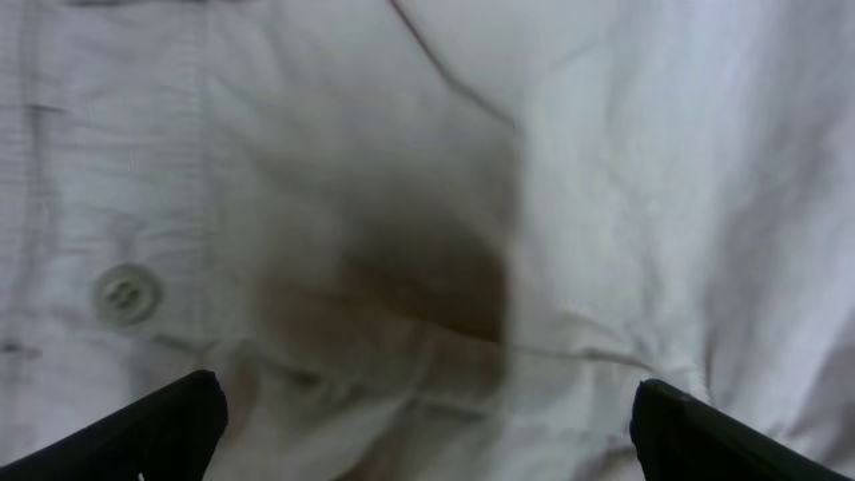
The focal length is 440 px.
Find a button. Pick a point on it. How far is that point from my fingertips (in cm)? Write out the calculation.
Where the fingertips would meet: at (424, 395), depth ~ 9.5 cm
Button: at (126, 293), depth ~ 13.6 cm
Ahead = object depth - fingertip depth = 13.6 - 9.5 = 4.1 cm
Right of the fingertips ~ -9.5 cm
Down from the fingertips ~ -1.7 cm
Straight-line distance = sqrt(ahead**2 + right**2 + down**2) = sqrt(4.1**2 + (-9.5)**2 + (-1.7)**2) = 10.5 cm
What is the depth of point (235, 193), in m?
0.132
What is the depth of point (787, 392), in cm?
14.3
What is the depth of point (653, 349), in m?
0.141
